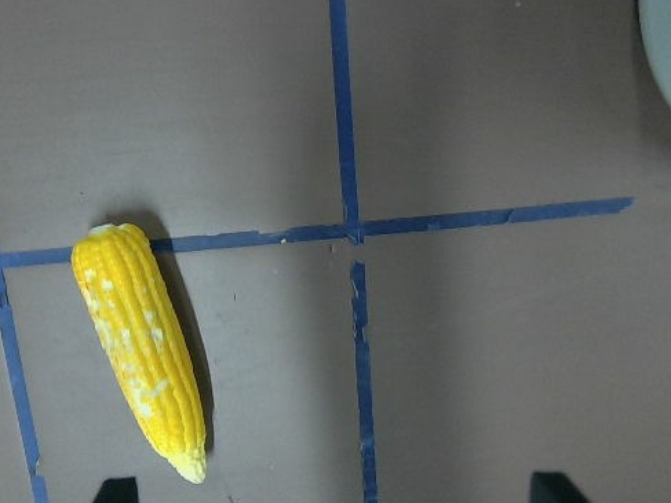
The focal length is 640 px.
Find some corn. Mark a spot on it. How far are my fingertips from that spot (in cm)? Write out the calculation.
Where the fingertips would meet: at (328, 488), depth ≈ 16.0 cm
Corn: at (117, 274), depth ≈ 35.2 cm
Ahead = object depth − fingertip depth = 35.2 − 16.0 = 19.2 cm
Right of the fingertips ≈ -10.2 cm
Down from the fingertips ≈ -4.8 cm
Straight-line distance = √(ahead² + right² + down²) = √(19.2² + (-10.2)² + (-4.8)²) = 22.3 cm
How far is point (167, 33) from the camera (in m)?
0.35
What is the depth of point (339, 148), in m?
0.37
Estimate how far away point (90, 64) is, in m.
0.35
